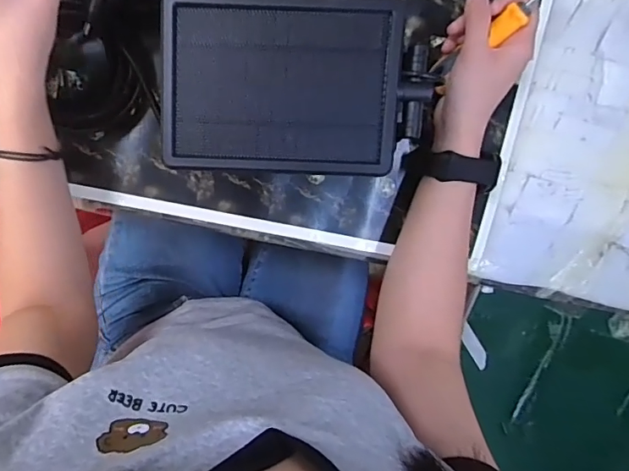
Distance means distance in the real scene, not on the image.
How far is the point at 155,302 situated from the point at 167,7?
14.72 inches

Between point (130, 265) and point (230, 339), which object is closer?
point (230, 339)

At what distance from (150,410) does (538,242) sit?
0.430 meters

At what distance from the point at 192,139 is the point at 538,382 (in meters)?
0.474

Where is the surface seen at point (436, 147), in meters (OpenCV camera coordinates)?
(0.109, -0.082, 0.464)

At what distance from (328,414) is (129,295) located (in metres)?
0.374

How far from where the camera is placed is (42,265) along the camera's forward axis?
1.188 feet

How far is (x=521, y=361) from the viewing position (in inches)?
22.08

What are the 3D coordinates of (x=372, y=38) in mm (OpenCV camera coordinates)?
(36, -135, 335)

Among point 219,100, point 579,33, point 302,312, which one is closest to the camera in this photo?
point 219,100

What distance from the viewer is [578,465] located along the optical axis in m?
0.583

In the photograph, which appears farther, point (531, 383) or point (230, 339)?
point (531, 383)

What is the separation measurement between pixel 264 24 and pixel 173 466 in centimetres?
28.2

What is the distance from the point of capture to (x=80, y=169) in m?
0.424

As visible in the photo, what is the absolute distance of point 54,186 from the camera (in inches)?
14.34

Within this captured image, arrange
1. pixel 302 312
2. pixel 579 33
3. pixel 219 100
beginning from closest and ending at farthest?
1. pixel 219 100
2. pixel 579 33
3. pixel 302 312

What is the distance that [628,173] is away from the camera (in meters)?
0.529

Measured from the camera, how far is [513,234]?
52.5 centimetres

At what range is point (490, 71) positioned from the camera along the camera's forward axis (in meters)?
0.434

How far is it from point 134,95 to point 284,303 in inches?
13.63

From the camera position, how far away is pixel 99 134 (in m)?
0.425

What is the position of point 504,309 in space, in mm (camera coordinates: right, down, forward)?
(200, 80, 545)

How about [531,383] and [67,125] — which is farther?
[531,383]
